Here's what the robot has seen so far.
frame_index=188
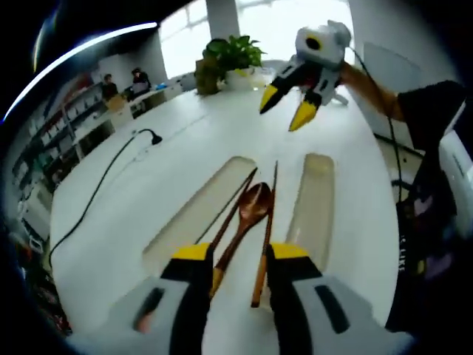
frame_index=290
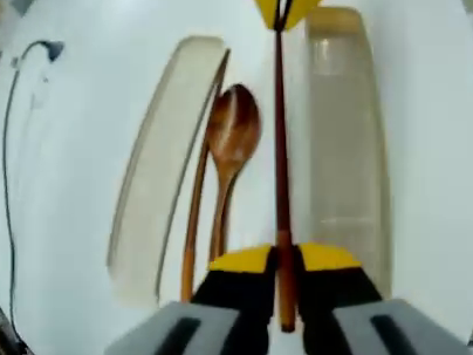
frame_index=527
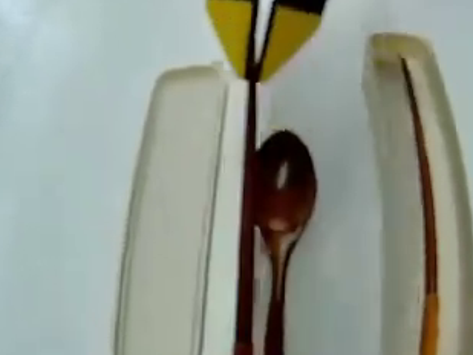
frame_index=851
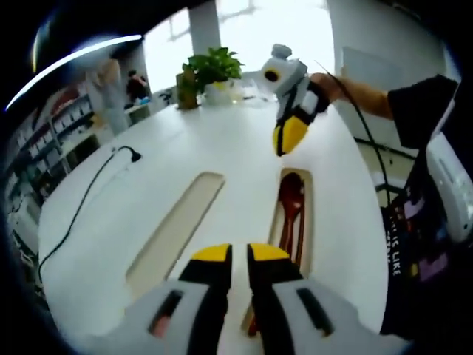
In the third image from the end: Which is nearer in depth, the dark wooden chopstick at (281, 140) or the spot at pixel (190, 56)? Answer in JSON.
{"result": "dark wooden chopstick at (281, 140)"}
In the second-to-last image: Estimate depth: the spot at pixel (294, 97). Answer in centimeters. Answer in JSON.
{"result_cm": 21.4}
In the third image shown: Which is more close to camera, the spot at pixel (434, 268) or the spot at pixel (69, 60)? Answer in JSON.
{"result": "spot at pixel (434, 268)"}
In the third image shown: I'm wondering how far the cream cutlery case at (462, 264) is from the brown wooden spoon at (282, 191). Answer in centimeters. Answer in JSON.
{"result_cm": 12.1}
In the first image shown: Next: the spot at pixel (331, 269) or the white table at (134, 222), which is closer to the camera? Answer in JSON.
{"result": "spot at pixel (331, 269)"}
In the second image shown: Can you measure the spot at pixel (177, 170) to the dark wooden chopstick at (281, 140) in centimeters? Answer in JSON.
{"result_cm": 9.3}
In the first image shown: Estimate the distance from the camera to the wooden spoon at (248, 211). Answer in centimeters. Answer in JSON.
{"result_cm": 19.2}
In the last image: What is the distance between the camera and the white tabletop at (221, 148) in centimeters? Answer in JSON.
{"result_cm": 37.6}
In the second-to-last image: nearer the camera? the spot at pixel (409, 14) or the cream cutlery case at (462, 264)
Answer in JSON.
{"result": "cream cutlery case at (462, 264)"}
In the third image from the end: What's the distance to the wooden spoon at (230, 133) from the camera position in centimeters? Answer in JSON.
{"result_cm": 17.3}
